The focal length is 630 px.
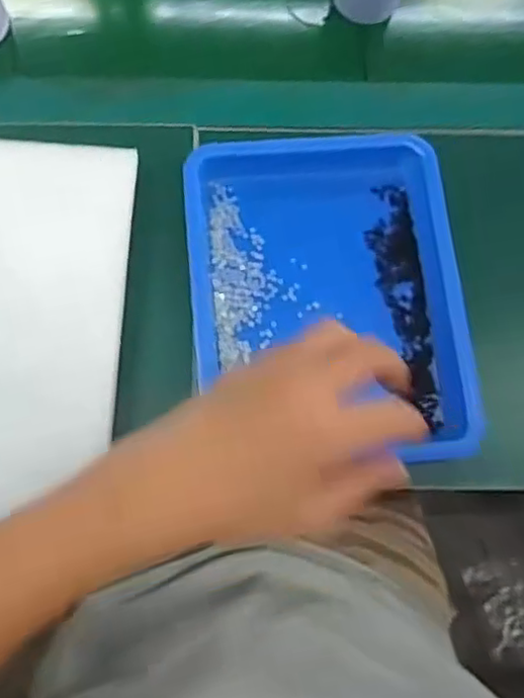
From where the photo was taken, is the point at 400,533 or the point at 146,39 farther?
the point at 400,533

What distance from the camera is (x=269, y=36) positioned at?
0.506m

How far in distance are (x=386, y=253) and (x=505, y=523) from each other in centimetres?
91.6

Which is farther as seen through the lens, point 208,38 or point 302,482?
point 208,38

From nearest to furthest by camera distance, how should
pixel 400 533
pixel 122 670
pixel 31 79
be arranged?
pixel 122 670
pixel 31 79
pixel 400 533

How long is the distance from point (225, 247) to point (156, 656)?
0.259 metres

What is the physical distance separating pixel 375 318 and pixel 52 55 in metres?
0.348

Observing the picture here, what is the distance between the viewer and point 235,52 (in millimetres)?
515

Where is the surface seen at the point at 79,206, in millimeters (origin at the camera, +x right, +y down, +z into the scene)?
(-125, -98, 416)

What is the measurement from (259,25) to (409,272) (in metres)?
0.245

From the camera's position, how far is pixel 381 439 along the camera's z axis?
0.970 ft

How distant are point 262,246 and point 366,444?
186mm

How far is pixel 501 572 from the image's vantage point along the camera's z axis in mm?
1183

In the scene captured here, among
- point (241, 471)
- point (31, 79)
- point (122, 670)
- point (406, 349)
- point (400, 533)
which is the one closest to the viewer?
point (241, 471)

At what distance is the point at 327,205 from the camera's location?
0.446m

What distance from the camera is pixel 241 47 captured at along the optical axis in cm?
51.3

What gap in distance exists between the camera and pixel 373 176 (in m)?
0.453

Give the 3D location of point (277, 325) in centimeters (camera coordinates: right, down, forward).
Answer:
(1.0, -1.7, 42.7)

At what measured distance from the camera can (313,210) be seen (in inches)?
17.48

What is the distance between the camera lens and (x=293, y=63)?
51.1 centimetres

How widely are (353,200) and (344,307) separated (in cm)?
7.8

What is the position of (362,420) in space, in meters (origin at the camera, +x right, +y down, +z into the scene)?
(0.044, 0.031, 0.293)

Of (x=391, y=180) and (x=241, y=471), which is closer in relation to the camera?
(x=241, y=471)
